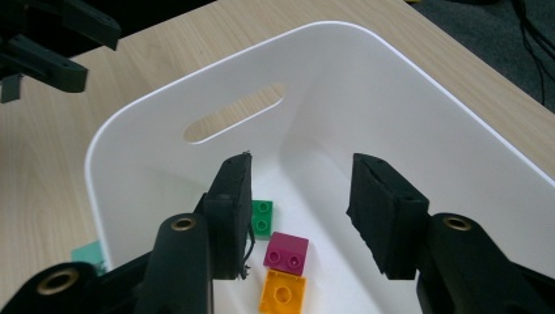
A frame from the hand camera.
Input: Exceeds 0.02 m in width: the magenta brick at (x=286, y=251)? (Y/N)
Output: Y.
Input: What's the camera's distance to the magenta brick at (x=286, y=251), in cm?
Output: ~22.6 cm.
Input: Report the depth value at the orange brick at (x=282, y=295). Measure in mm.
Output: ~220 mm.
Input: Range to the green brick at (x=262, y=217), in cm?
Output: ~24.7 cm.
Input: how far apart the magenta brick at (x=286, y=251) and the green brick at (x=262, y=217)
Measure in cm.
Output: ~3.6 cm.
